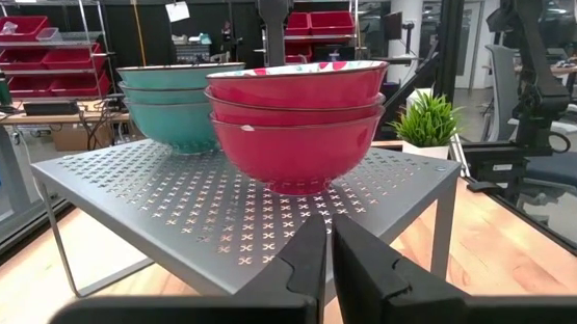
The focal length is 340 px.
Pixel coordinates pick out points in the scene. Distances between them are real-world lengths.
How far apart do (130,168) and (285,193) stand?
0.488 feet

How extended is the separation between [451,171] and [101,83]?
5.46 m

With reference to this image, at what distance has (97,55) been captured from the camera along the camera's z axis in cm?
472.1

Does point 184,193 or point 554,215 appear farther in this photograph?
point 554,215

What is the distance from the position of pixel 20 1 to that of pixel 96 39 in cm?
91.5

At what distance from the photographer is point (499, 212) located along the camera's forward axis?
516 mm

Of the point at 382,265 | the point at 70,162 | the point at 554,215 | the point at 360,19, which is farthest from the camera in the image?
the point at 360,19

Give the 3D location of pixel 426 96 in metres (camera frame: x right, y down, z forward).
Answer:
(0.266, -0.127, 0.642)

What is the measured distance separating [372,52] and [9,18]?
477.8 cm

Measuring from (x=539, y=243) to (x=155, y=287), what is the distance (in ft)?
1.58

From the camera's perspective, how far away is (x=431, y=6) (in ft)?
13.06

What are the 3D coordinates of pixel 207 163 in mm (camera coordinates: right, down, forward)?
(-71, 2, 297)

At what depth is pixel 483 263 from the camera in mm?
386

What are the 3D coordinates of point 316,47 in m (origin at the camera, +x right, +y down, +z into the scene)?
(0.380, -1.537, 4.551)

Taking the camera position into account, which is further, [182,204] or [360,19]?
[360,19]

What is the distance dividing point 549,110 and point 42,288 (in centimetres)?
98.3

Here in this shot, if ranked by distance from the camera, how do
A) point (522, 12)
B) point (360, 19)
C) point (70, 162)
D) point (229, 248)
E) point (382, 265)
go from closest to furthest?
point (382, 265) → point (229, 248) → point (70, 162) → point (522, 12) → point (360, 19)

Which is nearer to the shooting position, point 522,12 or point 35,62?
point 522,12

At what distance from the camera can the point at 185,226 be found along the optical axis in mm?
189

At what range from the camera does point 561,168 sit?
4.801 feet

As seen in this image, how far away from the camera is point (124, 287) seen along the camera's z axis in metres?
0.39

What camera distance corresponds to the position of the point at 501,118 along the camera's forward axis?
61.18 inches

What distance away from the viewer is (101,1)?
15.408 ft
